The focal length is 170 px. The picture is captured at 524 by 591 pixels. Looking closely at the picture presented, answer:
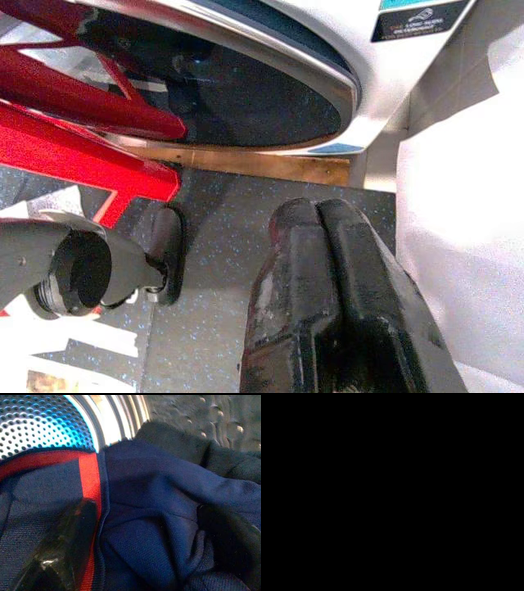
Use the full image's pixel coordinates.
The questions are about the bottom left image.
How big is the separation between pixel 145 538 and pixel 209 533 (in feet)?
0.11

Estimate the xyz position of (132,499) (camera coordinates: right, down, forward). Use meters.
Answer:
(0.001, 0.004, 0.096)

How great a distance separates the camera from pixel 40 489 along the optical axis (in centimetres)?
10.3

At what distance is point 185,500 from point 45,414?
44.1cm

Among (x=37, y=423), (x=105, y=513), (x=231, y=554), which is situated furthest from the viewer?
(x=37, y=423)

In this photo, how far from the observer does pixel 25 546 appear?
0.291ft

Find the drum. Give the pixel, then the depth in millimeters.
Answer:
(40,424), 407 millimeters

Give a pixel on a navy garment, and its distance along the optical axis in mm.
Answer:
(155, 501), 90 mm

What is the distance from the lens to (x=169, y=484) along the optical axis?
95 millimetres

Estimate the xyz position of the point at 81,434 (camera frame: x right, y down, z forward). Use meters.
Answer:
(-0.137, -0.157, 0.453)

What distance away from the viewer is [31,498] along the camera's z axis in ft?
0.33

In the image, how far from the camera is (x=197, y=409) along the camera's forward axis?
28.4 centimetres

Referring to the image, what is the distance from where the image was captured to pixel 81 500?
0.09 m

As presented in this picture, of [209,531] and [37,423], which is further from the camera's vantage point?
[37,423]

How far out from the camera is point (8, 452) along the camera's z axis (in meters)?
0.38

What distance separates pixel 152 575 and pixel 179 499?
0.139ft

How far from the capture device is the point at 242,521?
0.236 ft

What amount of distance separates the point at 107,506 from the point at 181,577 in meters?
0.05

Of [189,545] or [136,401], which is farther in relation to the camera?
[136,401]
